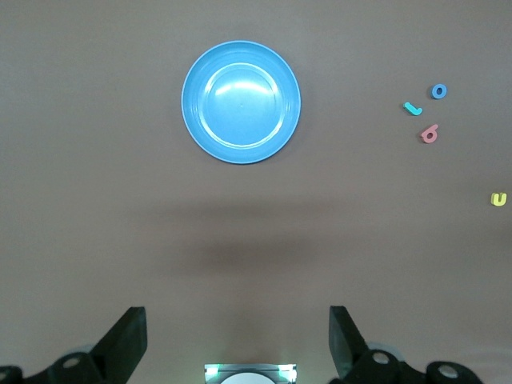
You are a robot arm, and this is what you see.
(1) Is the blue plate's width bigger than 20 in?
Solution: no
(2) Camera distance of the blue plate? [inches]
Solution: 20.9
